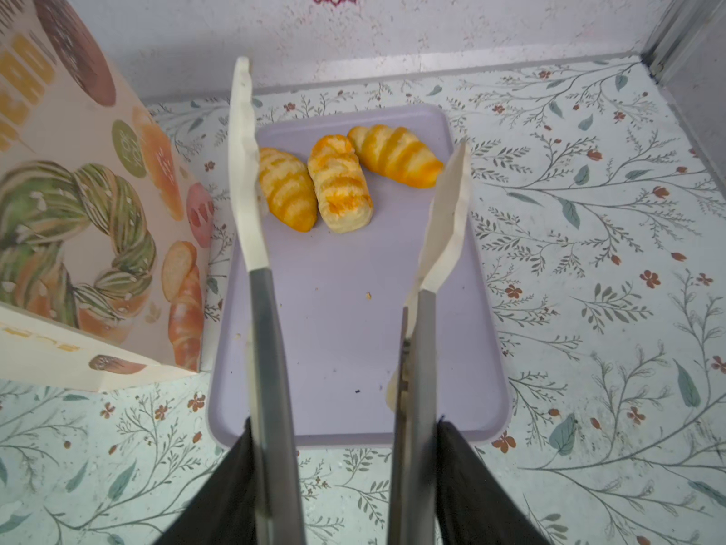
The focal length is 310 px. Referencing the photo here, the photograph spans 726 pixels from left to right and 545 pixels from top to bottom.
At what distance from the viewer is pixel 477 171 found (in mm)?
374

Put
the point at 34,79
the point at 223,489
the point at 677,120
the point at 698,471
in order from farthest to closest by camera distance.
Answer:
the point at 677,120, the point at 698,471, the point at 34,79, the point at 223,489

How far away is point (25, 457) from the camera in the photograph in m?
0.28

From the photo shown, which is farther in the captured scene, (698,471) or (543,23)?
(543,23)

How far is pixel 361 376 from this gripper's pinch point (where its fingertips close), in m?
0.20

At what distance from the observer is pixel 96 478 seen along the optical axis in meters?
0.27

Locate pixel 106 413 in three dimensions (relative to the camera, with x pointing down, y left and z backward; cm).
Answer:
(13.0, 25.4, -29.6)

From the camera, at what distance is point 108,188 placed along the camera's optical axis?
0.668 feet

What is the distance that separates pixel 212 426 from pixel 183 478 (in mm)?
48

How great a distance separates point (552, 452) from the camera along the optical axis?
0.833ft

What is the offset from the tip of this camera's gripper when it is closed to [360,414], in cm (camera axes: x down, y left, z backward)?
(7.0, -0.2, -17.8)

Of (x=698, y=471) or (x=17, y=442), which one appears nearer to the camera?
(x=698, y=471)

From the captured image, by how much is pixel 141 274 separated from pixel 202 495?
0.711 feet

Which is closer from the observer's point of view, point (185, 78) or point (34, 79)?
point (34, 79)

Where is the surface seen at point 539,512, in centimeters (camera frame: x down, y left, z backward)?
(17.0, -13.3, -24.0)

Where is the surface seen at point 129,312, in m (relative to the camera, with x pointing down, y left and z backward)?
(0.027, 0.172, -0.218)

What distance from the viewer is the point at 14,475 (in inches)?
11.00

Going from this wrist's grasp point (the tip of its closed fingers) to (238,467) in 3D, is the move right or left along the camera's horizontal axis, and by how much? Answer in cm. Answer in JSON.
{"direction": "left", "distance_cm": 2.5}

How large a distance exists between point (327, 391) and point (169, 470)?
0.15 meters

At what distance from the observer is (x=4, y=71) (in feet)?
0.47

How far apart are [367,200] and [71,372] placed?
30.6 centimetres

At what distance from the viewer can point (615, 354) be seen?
0.916 feet

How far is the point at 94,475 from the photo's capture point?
274mm

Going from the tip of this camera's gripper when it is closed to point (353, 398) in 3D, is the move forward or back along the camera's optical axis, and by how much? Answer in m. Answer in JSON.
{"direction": "forward", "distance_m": 0.185}

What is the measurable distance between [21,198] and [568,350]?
15.72 inches

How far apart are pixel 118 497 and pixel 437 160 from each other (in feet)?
1.43

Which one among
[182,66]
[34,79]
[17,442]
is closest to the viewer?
[34,79]
